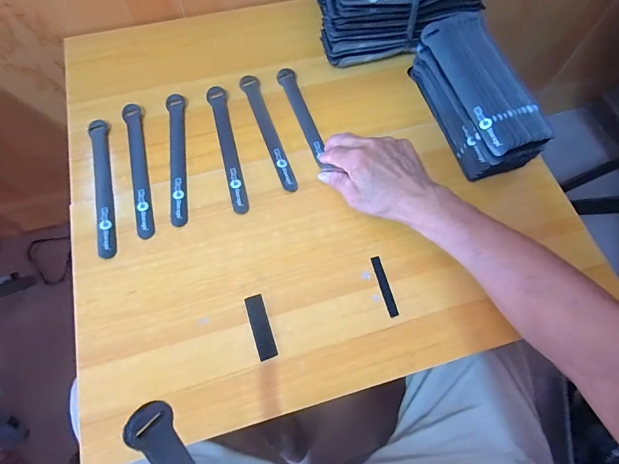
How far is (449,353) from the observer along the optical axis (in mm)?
381

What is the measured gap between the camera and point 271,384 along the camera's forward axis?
1.214 feet

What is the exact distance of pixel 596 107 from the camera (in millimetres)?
1138

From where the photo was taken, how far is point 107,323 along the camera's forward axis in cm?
38.8

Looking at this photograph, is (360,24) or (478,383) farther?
(360,24)

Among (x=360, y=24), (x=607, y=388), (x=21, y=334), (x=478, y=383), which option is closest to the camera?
(x=607, y=388)

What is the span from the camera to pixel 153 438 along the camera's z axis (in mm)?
223

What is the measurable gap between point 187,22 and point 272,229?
0.348 meters

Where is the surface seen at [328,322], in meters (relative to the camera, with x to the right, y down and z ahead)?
(0.021, 0.099, 0.399)

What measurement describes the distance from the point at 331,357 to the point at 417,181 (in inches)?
8.22

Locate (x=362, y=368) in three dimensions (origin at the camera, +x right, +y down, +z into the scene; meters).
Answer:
(0.055, 0.142, 0.376)

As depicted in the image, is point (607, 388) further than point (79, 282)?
No

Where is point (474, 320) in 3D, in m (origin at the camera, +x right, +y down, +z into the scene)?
(0.176, 0.095, 0.387)

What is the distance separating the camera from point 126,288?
1.351 ft

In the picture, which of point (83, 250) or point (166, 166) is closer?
point (83, 250)

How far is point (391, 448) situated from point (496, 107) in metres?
0.431

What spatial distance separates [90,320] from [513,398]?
1.626ft

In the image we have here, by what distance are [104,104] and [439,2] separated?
0.476 m

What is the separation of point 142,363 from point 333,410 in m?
0.612

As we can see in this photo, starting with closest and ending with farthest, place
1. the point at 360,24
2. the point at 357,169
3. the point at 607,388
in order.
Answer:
the point at 607,388, the point at 357,169, the point at 360,24

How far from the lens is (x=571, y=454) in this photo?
68.4 centimetres

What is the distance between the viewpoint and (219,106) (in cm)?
52.4

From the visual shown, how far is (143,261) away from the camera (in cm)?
42.9
